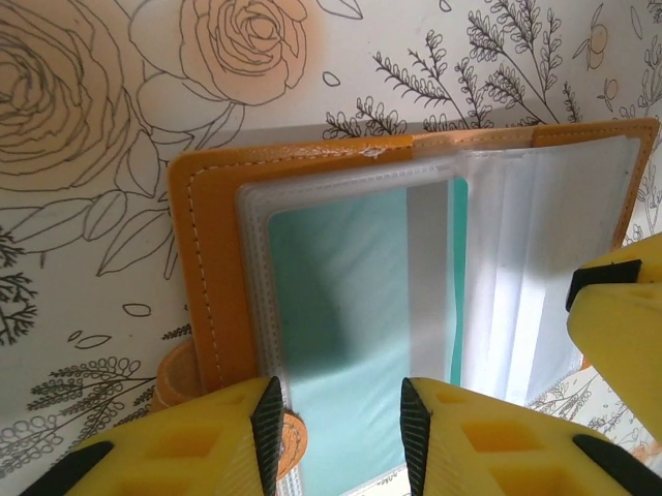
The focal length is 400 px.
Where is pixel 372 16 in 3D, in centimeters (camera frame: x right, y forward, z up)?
(0.9, 9.2, 5.4)

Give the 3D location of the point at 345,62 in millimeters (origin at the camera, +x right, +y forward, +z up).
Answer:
(3, 92, 43)

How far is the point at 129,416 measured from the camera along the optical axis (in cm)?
8.9

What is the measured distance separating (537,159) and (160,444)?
0.381 feet

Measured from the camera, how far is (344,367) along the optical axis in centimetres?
10.1

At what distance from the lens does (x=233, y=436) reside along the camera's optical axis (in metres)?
0.064

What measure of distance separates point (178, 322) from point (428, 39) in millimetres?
92

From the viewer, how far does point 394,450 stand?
120mm

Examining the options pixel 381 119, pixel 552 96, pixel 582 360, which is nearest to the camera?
pixel 381 119

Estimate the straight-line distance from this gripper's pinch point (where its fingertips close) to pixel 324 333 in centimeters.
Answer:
1.5

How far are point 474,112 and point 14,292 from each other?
117mm

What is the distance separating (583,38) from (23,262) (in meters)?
0.165

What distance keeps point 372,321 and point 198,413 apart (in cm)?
4.6

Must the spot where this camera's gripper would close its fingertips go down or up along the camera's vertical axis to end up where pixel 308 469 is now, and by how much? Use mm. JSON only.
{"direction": "down", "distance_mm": 25}

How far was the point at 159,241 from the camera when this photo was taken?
0.271 ft

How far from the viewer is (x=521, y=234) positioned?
0.397 ft

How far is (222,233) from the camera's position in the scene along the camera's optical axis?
8.1cm

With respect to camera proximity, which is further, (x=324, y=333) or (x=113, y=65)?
(x=324, y=333)

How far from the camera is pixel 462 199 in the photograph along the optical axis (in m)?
0.105

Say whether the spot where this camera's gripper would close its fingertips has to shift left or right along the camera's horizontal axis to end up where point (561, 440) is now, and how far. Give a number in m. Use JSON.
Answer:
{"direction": "right", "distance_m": 0.033}

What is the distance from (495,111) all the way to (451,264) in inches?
1.94

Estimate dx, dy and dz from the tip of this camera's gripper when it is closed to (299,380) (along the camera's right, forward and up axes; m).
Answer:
(-0.010, 0.003, 0.003)

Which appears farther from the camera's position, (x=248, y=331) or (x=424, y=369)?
(x=424, y=369)

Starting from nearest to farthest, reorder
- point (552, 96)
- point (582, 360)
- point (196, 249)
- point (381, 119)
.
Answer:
point (196, 249) → point (381, 119) → point (552, 96) → point (582, 360)

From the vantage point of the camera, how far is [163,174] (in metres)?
0.080

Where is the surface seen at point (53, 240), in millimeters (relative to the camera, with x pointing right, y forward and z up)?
(-52, 74, 2)

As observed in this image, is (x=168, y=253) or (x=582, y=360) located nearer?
(x=168, y=253)
